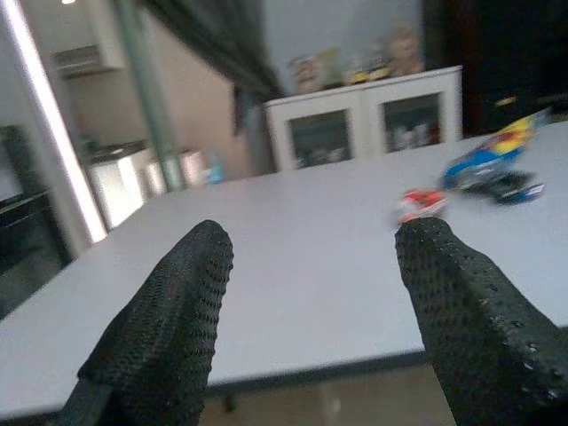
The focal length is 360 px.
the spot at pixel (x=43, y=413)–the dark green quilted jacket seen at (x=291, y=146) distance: Not in this picture.
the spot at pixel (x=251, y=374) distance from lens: 27.3 centimetres.
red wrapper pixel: (x=422, y=202)
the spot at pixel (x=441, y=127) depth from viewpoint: 126.5 centimetres.
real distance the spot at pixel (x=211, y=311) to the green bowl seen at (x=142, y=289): No green bowl in this image.
